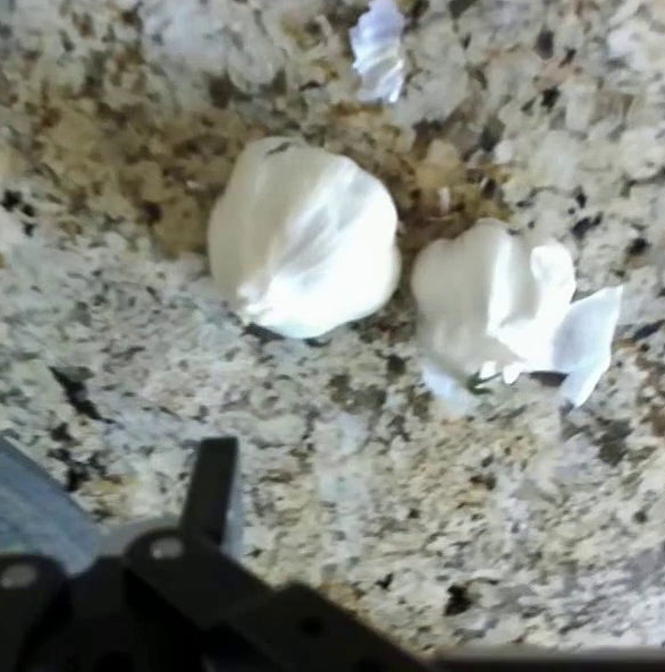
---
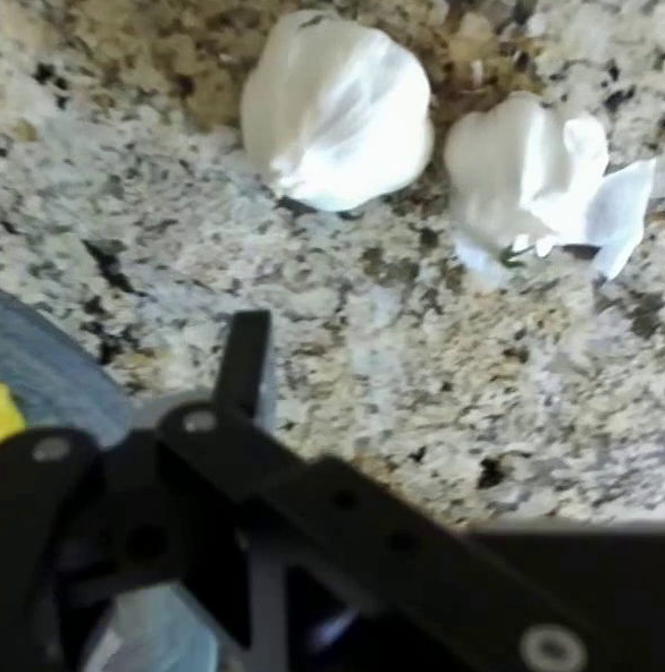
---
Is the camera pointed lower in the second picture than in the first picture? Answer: Yes
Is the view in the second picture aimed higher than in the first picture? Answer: No
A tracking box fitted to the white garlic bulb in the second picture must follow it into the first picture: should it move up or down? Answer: Down
